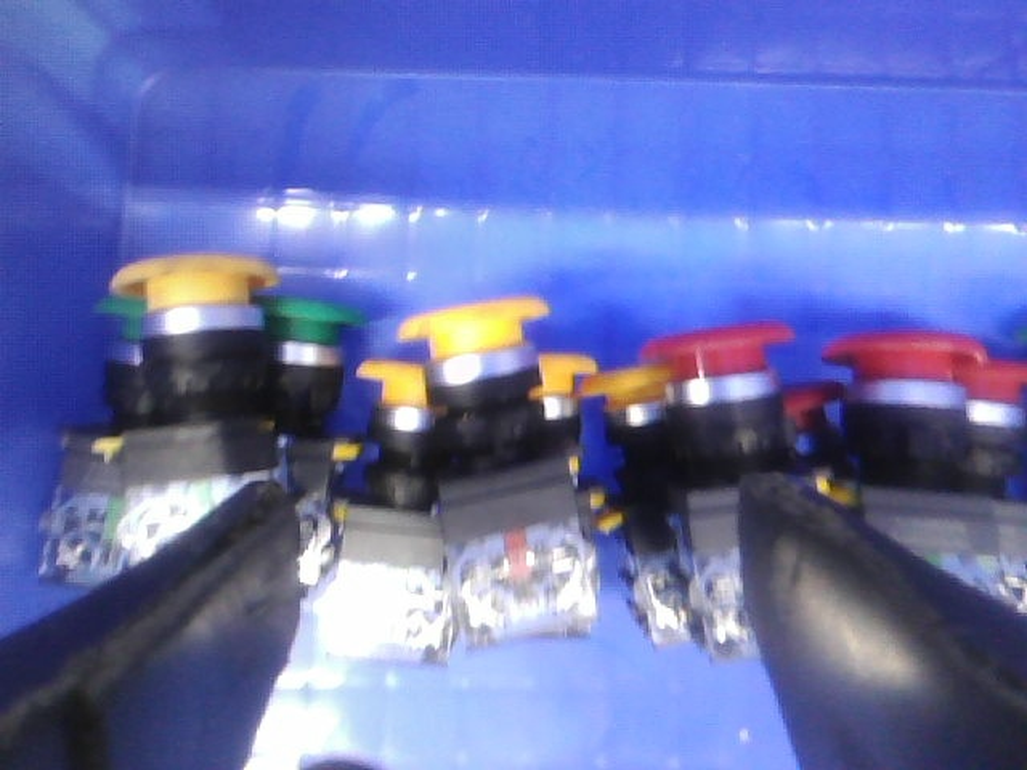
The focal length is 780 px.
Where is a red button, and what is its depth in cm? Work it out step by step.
Position in the image: (718, 352)
Edge pixels: (715, 327), (721, 375)
Size in pixels = sqrt((721 - 715)^2 + (375 - 327)^2) = 48 px
Physical size: about 1.2 cm
Distance from the camera = focal length * physical size / size in pixels = 780 * 1.2 / 48 = 19.5 cm
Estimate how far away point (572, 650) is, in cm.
24.2
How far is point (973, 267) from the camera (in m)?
0.253
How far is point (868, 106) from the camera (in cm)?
25.8
